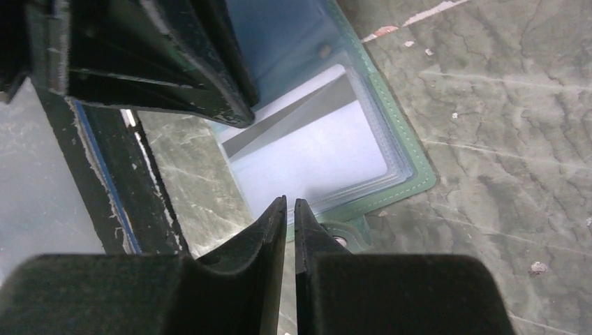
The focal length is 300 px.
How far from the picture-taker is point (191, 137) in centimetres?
20.6

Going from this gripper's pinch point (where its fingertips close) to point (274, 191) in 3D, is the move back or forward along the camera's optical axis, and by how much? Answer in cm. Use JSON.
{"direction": "forward", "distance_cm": 1.9}

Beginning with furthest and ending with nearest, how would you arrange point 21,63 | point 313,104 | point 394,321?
point 313,104 > point 21,63 > point 394,321

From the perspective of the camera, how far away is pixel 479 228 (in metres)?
0.14

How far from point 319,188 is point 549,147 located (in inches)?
3.82

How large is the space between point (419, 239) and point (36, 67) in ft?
0.57

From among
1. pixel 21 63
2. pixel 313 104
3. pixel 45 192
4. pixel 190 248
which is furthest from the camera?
pixel 45 192

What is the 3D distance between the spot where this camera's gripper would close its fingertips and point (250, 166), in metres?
0.04

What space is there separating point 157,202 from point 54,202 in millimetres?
175

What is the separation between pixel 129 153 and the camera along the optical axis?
9.58 inches

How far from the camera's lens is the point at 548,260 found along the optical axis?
4.99 inches

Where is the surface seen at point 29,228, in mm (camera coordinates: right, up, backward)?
(-349, -80, -385)

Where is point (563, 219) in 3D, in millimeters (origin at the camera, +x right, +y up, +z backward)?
(105, -21, -120)

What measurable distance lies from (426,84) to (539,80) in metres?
0.04

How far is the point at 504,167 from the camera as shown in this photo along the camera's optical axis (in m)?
0.12

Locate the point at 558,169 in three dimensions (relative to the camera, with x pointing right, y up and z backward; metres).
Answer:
(0.100, -0.001, -0.116)

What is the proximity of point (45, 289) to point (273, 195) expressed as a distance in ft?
0.46

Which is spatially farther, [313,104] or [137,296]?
[313,104]

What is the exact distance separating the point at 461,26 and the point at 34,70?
16.1 cm

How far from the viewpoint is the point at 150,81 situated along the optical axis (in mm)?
121

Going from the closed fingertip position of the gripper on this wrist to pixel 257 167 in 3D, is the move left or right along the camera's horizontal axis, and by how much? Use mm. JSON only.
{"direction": "left", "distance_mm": 19}

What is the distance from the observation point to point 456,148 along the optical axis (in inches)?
5.17

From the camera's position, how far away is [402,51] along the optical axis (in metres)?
0.13

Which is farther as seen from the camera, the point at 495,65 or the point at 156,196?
the point at 156,196

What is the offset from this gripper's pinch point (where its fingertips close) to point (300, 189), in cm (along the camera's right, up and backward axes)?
(0.5, 0.6, -1.0)

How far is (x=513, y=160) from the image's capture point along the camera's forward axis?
123 mm
